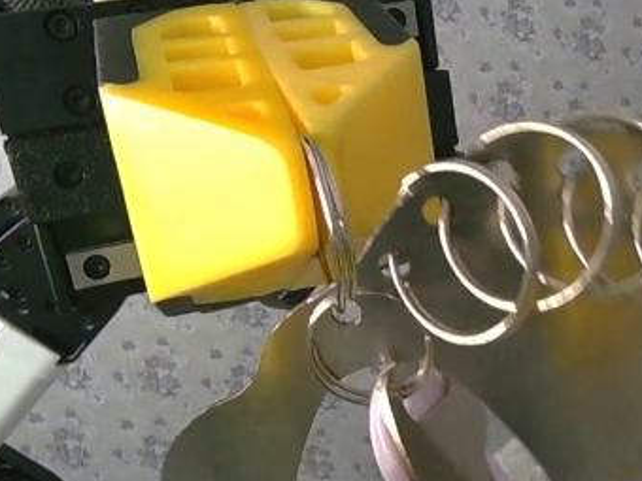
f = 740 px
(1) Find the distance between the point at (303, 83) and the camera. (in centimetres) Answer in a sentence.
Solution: The z-distance from the camera to the point at (303, 83) is 10.9 cm.
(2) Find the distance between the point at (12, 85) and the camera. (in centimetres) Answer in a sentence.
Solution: The z-distance from the camera to the point at (12, 85) is 15.9 cm.
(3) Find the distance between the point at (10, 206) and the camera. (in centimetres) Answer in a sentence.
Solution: The z-distance from the camera to the point at (10, 206) is 27.4 cm.
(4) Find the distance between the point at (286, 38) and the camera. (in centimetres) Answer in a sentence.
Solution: The z-distance from the camera to the point at (286, 38) is 13.0 cm.
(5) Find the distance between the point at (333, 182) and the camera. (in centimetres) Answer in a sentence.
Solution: The z-distance from the camera to the point at (333, 182) is 9.7 cm.
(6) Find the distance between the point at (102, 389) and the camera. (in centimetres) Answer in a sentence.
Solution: The z-distance from the camera to the point at (102, 389) is 75.0 cm.
